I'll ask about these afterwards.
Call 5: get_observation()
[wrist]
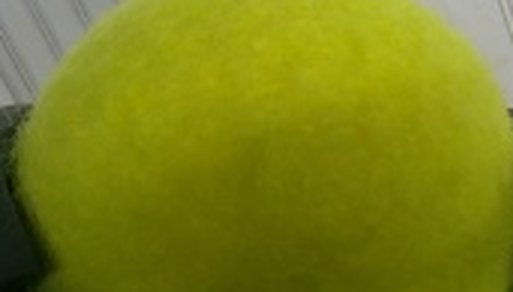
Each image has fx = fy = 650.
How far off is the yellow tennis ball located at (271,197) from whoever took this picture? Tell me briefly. It's about 5.8 centimeters away.
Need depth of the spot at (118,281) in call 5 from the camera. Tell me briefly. 6.3 centimeters.
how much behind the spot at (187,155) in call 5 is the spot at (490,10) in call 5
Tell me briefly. The spot at (490,10) in call 5 sits 11.6 centimeters further back.
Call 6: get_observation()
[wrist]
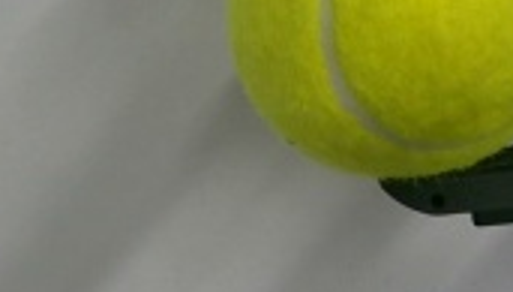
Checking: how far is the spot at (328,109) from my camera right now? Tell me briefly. I'd estimate 11.1 centimeters.
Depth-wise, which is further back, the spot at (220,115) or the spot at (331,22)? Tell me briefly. Looks like the spot at (220,115).
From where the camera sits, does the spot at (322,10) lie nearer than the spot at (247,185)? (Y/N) Y
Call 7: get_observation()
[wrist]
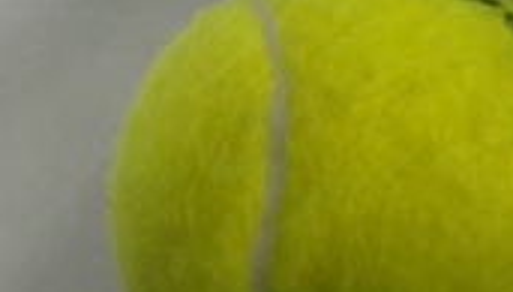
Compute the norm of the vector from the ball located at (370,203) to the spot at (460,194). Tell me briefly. About 0.9 centimeters.
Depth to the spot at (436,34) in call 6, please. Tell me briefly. I'd estimate 10.2 centimeters.
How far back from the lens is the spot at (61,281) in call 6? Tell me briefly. Roughly 18.0 centimeters from the viewpoint.
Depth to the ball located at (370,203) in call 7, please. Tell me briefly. Roughly 6.5 centimeters from the viewpoint.
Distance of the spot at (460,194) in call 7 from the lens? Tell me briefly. I'd say 6.4 centimeters.
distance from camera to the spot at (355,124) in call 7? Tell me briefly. Approximately 6.7 centimeters.
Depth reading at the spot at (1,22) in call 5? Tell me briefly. That's 16.2 centimeters.
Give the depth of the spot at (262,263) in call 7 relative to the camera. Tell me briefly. Roughly 6.8 centimeters.
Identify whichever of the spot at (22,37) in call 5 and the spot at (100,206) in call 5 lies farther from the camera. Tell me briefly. The spot at (22,37) in call 5 sits farther back.
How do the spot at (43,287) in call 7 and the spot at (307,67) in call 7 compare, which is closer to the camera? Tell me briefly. The nearer one is the spot at (307,67) in call 7.
